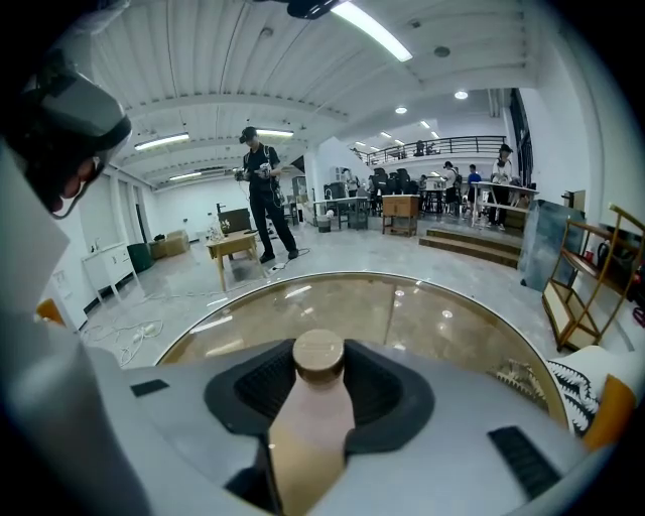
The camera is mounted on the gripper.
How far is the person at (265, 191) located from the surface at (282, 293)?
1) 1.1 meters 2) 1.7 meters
2
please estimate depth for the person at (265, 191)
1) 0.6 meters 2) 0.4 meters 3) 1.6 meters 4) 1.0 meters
3
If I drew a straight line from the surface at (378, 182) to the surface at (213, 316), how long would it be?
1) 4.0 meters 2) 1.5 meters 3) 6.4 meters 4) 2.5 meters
1
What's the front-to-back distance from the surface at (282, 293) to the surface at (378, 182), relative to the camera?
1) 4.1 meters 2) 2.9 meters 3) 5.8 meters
2
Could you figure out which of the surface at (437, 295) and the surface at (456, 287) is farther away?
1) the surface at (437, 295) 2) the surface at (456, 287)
2
